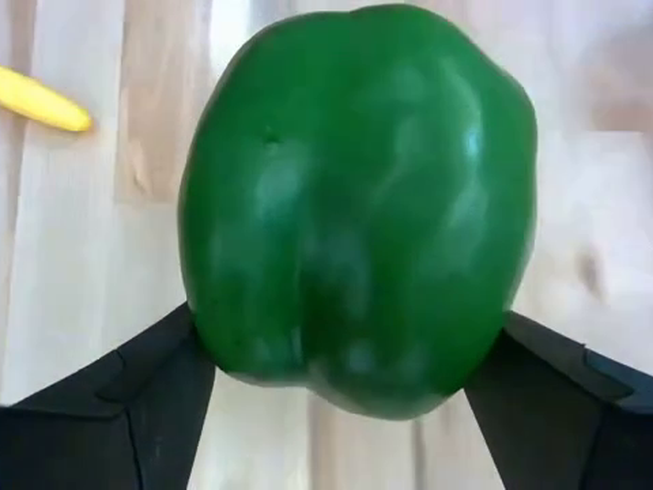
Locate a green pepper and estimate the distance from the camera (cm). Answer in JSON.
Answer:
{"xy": [362, 204], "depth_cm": 7.2}

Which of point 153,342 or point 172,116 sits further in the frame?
point 172,116

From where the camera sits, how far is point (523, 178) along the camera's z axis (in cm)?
7.7

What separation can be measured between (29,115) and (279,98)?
174 mm

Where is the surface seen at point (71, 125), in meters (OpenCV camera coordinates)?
(-0.114, -0.053, 0.192)

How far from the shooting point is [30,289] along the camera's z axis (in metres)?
0.188

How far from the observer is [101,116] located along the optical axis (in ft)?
0.665

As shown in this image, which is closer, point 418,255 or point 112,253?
point 418,255

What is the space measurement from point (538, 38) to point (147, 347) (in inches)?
9.11

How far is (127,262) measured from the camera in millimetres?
192

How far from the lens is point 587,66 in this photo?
0.722 feet

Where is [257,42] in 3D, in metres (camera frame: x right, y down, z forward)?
(-0.013, -0.038, 0.081)

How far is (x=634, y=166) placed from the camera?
0.212 meters

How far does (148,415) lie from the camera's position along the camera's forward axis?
0.215ft

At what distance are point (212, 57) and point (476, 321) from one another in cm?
18.7

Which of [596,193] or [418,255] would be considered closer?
[418,255]

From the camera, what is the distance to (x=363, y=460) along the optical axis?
184mm

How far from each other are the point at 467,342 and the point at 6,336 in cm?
19.5
